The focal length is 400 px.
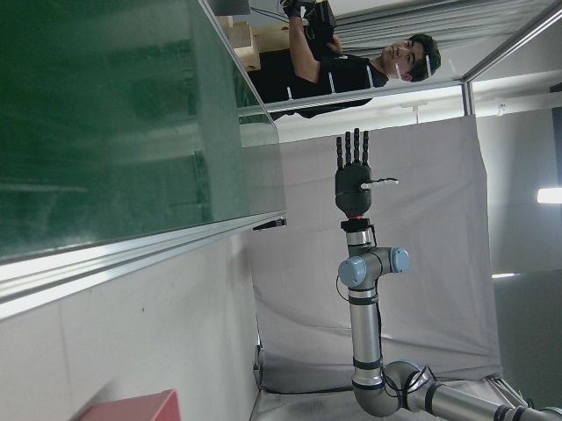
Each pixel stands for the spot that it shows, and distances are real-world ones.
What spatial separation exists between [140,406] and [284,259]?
1.141 meters

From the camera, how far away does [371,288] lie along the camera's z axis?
1115 mm

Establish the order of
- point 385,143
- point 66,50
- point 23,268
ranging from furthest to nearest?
point 385,143 → point 66,50 → point 23,268

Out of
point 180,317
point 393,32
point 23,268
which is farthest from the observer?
point 393,32

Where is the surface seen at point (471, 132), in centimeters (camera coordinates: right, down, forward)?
(71.4, -29.7, 153.2)

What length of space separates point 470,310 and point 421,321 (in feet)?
0.618

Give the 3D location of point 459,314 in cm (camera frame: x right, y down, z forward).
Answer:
(67.5, 39.7, 154.2)

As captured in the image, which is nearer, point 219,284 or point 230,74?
point 230,74

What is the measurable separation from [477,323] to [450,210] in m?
0.440

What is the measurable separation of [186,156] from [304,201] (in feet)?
4.137

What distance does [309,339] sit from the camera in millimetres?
1592

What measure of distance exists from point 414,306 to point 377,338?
19.79 inches

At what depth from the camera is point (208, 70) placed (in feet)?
1.505

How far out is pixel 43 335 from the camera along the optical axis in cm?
43.3

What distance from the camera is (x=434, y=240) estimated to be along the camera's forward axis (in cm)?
154.5

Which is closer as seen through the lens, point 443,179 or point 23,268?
point 23,268

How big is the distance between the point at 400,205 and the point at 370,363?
665mm

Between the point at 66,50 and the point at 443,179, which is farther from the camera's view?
the point at 443,179

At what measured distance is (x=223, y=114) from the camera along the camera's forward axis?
51.9 centimetres

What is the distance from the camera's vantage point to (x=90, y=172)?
190 millimetres

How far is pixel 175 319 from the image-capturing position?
2.615ft

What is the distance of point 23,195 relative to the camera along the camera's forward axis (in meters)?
0.144

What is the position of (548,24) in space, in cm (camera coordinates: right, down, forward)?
(68.3, -47.9, 103.3)
